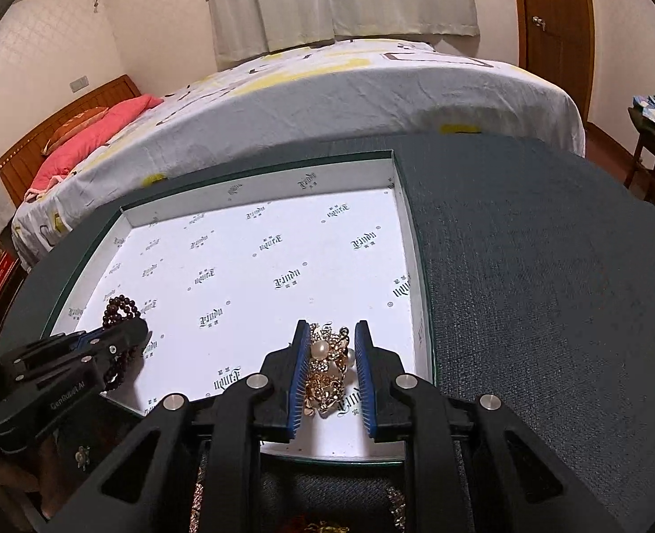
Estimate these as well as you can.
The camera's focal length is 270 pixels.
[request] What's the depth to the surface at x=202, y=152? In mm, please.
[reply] Somewhere near 428 mm.
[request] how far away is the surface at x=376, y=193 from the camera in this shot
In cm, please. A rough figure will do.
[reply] Somewhere near 23 cm.
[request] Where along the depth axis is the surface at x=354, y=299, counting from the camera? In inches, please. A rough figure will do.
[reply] Depth: 6 in.
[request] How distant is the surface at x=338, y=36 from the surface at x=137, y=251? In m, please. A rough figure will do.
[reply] About 1.70 m, straight-line.
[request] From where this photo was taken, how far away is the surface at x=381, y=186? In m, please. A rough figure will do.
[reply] About 0.23 m.
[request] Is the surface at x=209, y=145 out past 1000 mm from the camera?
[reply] no
